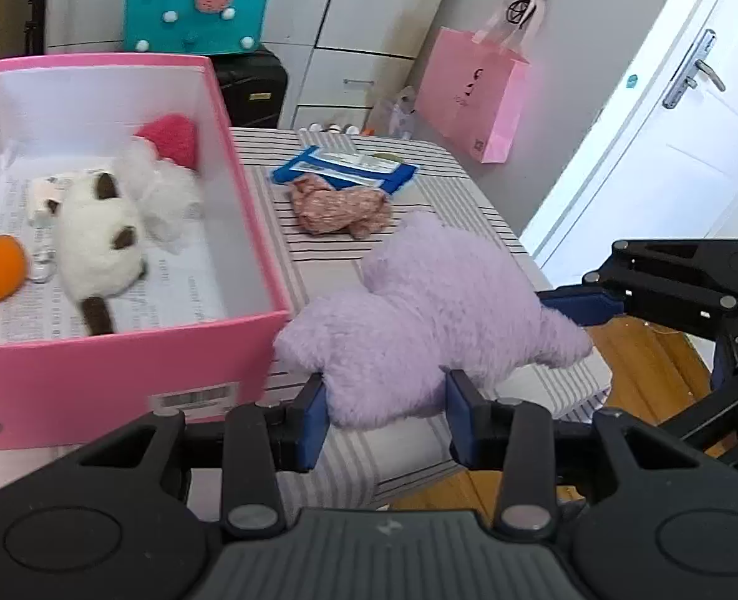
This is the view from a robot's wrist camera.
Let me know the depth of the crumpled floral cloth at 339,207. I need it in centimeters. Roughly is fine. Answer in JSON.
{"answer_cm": 38}
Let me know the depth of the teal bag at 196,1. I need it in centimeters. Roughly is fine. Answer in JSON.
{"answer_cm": 70}
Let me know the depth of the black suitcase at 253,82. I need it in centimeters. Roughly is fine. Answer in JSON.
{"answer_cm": 89}
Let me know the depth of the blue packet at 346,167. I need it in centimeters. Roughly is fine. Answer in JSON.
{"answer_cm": 45}
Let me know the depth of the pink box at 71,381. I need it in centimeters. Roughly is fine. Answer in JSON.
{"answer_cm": 18}
